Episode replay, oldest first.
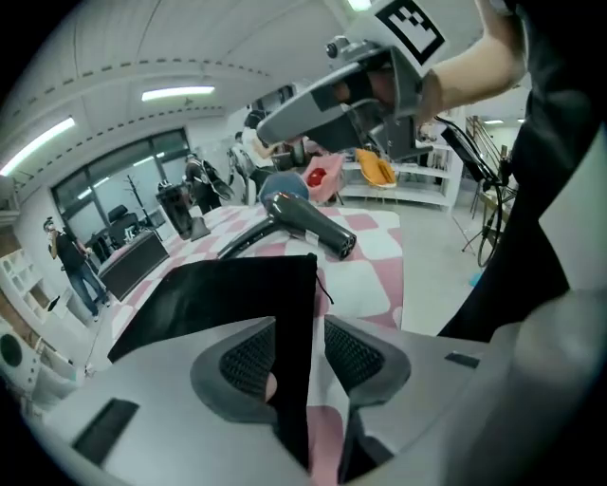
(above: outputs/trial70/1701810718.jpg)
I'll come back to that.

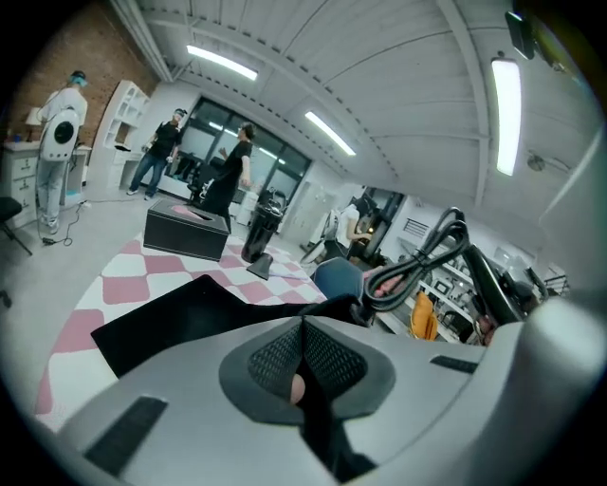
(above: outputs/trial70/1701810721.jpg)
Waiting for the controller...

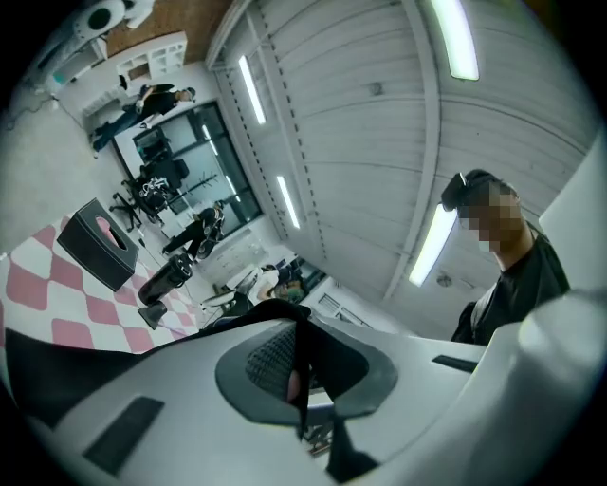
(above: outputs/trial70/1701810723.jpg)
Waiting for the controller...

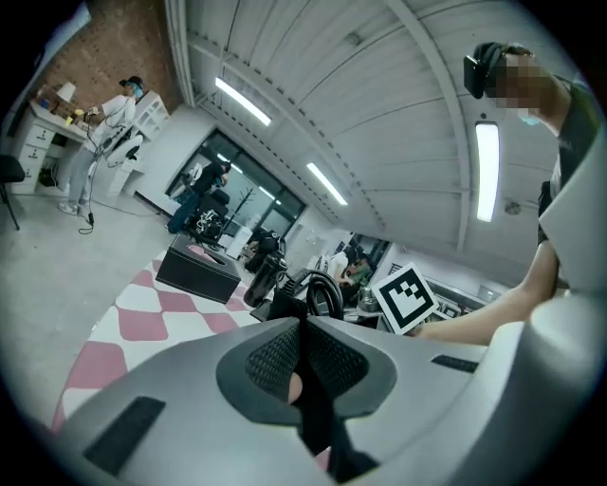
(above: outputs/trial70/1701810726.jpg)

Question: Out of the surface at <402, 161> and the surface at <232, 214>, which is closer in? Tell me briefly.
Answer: That's the surface at <402, 161>.

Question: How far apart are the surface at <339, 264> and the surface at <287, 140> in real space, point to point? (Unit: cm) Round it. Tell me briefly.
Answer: Best guess: 279 cm.

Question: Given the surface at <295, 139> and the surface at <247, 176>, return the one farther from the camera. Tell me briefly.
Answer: The surface at <247, 176>.

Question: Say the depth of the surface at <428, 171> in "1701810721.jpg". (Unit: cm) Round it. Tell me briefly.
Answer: About 203 cm from the camera.

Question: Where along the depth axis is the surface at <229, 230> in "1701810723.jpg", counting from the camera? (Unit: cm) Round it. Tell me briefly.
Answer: It's about 401 cm away.

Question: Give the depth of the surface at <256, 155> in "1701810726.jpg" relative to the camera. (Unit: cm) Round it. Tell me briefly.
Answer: The camera is 350 cm from the surface at <256, 155> in "1701810726.jpg".

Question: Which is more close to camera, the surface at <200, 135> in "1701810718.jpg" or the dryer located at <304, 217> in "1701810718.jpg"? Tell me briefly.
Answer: It's the dryer located at <304, 217> in "1701810718.jpg".

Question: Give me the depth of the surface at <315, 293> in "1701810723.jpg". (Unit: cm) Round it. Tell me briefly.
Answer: About 475 cm.

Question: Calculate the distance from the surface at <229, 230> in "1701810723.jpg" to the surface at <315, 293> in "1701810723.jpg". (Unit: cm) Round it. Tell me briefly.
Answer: Straight line: 342 cm.

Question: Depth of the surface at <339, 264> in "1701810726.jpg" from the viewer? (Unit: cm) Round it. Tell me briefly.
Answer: About 187 cm.

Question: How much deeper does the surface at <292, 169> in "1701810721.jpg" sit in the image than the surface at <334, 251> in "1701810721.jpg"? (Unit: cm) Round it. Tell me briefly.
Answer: 213 cm.

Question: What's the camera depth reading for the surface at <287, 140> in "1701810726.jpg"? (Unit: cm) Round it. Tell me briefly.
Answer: The depth is 273 cm.

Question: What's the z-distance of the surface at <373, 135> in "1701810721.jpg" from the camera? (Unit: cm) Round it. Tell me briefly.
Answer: 212 cm, roughly.

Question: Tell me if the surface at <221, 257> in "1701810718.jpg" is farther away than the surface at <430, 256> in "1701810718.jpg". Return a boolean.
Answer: false

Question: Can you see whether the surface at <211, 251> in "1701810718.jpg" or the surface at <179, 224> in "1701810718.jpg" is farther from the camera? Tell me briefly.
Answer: Probably the surface at <179, 224> in "1701810718.jpg".

